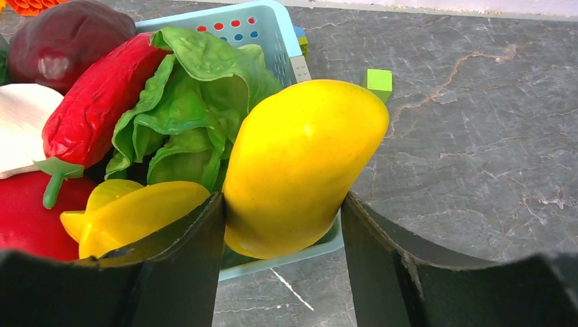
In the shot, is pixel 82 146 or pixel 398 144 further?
pixel 398 144

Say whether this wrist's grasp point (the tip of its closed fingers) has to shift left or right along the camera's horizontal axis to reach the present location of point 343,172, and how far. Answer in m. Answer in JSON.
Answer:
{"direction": "right", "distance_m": 0.023}

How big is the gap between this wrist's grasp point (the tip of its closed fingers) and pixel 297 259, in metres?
0.09

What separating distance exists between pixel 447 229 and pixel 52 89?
1.014 ft

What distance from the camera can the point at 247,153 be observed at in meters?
0.11

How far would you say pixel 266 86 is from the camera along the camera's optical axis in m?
0.17

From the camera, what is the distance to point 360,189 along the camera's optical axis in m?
0.27

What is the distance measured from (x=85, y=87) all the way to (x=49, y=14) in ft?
0.24

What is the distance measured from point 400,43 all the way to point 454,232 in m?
0.22

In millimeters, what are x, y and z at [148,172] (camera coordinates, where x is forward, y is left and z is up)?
(170, 81, -5)

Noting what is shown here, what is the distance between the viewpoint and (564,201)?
267mm

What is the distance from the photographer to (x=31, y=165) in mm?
148

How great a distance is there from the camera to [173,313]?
74mm

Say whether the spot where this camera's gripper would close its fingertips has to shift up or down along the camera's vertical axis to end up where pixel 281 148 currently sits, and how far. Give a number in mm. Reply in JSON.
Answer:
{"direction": "up", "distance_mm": 23}

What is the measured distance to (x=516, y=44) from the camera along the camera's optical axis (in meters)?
0.34

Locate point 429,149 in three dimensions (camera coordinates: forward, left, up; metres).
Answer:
(0.288, -0.139, 0.015)

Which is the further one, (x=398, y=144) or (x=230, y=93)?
(x=398, y=144)

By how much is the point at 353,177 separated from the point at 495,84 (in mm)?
293

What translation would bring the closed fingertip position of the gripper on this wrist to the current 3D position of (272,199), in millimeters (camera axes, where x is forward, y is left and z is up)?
(-31, 5, 3)

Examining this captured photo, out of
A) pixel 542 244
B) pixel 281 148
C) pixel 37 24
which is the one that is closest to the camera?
pixel 281 148

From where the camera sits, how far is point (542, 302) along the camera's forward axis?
0.04 meters

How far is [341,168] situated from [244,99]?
82 millimetres

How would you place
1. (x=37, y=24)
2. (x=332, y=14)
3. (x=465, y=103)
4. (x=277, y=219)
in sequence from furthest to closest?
(x=332, y=14), (x=465, y=103), (x=37, y=24), (x=277, y=219)

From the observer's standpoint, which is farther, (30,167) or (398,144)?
(398,144)

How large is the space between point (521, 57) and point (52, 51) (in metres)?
0.43

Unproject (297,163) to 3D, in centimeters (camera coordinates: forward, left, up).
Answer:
(10.7, -0.4, 0.0)

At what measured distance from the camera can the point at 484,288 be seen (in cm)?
4.4
